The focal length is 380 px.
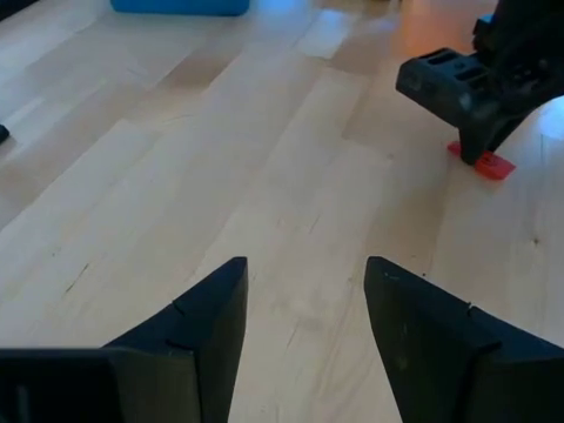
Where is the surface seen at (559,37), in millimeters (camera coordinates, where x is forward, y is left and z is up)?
(224, -161, 101)

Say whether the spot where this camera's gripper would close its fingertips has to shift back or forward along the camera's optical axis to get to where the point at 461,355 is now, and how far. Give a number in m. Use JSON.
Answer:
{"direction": "back", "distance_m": 0.047}

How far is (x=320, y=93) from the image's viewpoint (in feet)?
1.242

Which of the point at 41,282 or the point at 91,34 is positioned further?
the point at 91,34

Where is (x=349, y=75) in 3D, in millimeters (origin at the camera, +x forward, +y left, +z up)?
(400, -70, 142)

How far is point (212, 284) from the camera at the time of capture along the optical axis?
0.087 m

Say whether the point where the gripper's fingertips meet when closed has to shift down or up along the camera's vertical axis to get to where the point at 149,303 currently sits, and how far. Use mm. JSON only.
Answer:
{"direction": "down", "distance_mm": 38}

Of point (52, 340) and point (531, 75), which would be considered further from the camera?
point (531, 75)

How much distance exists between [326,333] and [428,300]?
159mm

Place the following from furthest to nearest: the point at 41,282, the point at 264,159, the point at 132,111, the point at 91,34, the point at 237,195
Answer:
the point at 91,34
the point at 132,111
the point at 264,159
the point at 237,195
the point at 41,282

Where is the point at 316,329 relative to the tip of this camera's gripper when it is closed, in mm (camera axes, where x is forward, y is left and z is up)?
(120, -14, -51)

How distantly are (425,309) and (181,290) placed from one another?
193 millimetres

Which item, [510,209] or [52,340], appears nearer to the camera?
[52,340]

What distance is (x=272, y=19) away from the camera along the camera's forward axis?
47.2 centimetres

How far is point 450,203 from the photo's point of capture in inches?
11.68

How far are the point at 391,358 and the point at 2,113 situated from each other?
39.9 cm

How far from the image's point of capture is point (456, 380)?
6.4 centimetres

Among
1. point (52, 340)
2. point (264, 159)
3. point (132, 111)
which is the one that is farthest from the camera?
point (132, 111)

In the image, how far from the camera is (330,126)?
34.8 centimetres

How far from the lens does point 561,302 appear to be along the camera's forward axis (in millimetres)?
249

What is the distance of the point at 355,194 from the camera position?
29.8 cm

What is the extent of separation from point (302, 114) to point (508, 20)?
0.171 metres

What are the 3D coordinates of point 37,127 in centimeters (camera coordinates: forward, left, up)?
(33.0, 21.8, 7.5)

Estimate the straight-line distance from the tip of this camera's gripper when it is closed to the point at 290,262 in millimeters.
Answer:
149

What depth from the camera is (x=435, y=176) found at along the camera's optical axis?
0.314 metres

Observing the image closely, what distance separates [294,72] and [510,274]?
27.4 cm

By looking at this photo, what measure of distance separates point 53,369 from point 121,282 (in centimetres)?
22.7
